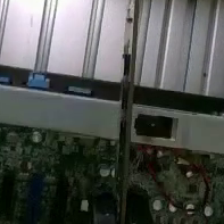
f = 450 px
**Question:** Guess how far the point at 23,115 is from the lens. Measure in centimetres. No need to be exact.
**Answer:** about 20 centimetres

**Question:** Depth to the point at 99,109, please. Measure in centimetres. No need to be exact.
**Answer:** about 20 centimetres

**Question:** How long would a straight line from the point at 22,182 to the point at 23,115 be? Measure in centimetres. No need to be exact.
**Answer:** about 16 centimetres

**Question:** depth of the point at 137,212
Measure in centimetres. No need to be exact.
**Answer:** about 14 centimetres

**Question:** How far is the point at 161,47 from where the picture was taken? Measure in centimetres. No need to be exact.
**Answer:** about 38 centimetres

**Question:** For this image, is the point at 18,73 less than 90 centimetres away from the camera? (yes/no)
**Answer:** yes

